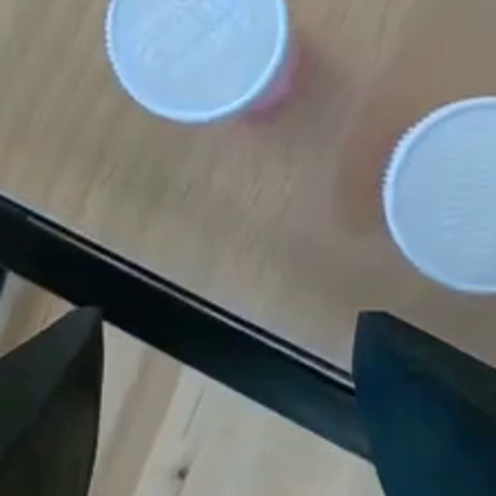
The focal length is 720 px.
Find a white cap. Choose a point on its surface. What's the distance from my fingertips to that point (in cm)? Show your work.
Where the fingertips would meet: at (243, 346), depth: about 11.0 cm
White cap: at (195, 25), depth: about 9.9 cm
Forward = object depth - fingertip depth = 9.9 - 11.0 = -1.1 cm
Right of the fingertips: about -0.8 cm
Down from the fingertips: about -4.6 cm
Straight-line distance = sqrt(forward^2 + right^2 + down^2) = sqrt((-1.1)^2 + (-0.8)^2 + (-4.6)^2) = 4.8 cm
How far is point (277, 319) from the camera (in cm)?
16.4
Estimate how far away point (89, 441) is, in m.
0.089
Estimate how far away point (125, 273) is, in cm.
13.8
